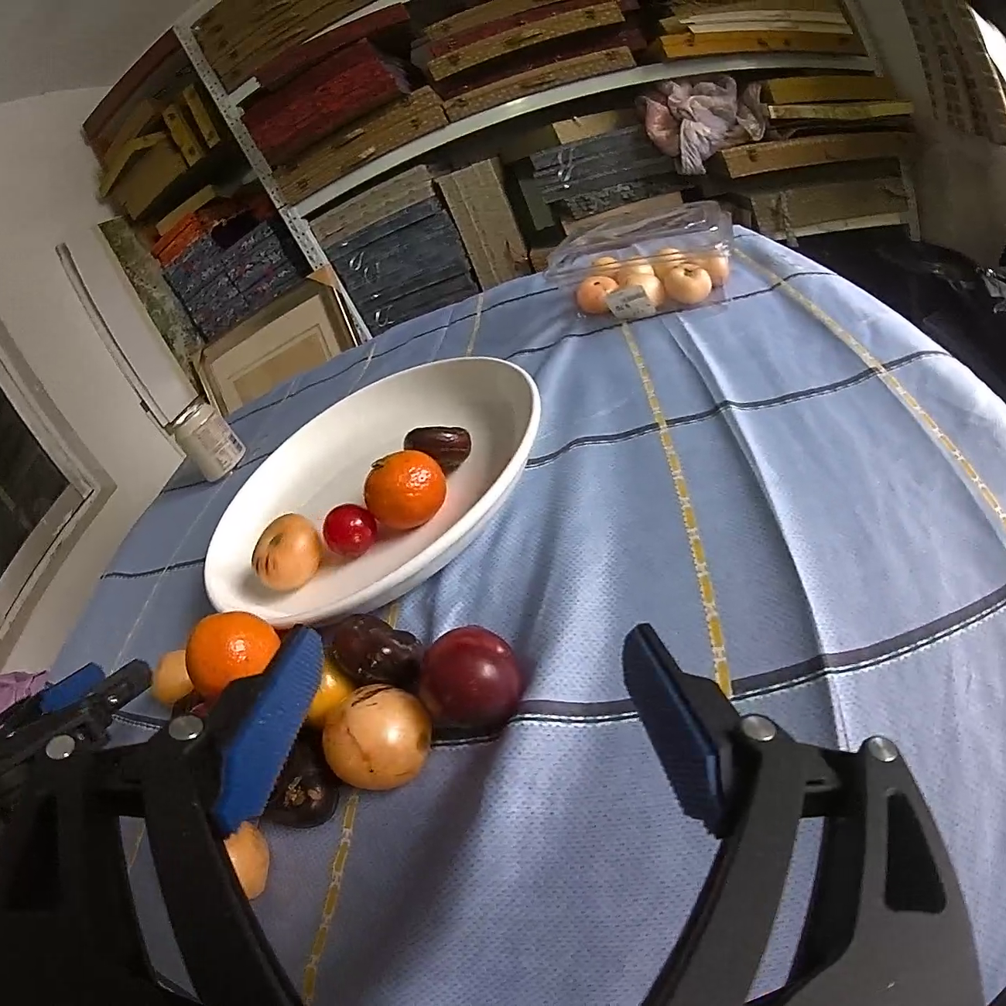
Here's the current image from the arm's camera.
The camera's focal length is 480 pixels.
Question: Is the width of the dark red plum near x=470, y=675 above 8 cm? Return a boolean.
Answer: False

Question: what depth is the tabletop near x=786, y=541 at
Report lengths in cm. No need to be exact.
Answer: 17 cm from the camera.

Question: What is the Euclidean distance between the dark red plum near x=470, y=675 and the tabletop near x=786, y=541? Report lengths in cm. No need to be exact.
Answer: Close to 14 cm.

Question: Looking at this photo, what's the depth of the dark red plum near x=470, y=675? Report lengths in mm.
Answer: Maybe 161 mm.

